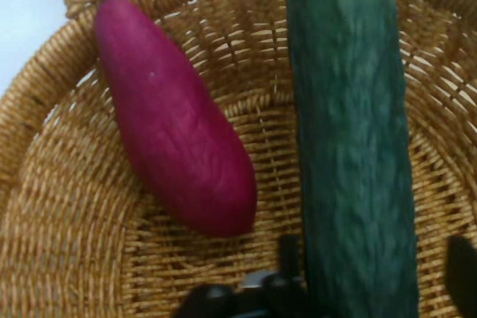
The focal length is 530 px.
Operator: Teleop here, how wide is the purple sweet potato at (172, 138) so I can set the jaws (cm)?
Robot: 4.3 centimeters.
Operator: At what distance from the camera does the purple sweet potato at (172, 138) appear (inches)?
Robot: 8.7 inches.
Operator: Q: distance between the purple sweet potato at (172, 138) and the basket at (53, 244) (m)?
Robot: 0.087 meters.
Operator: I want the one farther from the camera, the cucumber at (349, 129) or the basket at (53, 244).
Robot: The basket.
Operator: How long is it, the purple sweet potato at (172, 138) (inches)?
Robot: 4.4 inches.
